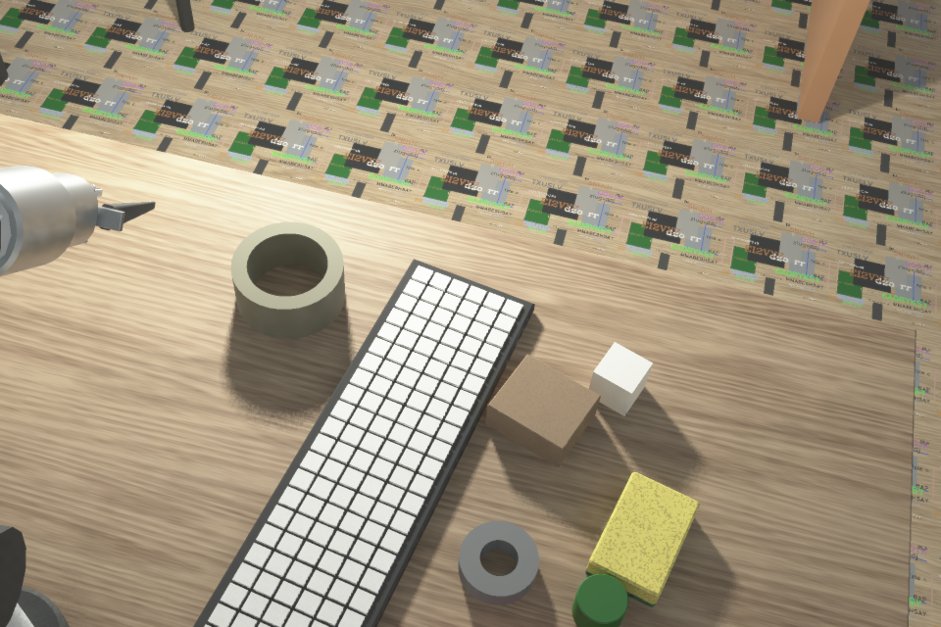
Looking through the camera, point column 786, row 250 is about 207.0 cm away.
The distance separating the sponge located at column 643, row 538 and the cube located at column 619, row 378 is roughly 15.0 cm.
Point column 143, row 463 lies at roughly 98.1 cm from the camera.
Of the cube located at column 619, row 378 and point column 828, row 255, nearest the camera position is the cube located at column 619, row 378.
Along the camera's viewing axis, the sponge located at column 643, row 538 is 93.8 cm out.
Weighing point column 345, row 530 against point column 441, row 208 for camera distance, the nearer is point column 345, row 530.
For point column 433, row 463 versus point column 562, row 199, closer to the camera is point column 433, row 463.
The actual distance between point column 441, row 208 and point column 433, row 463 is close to 115.1 cm.
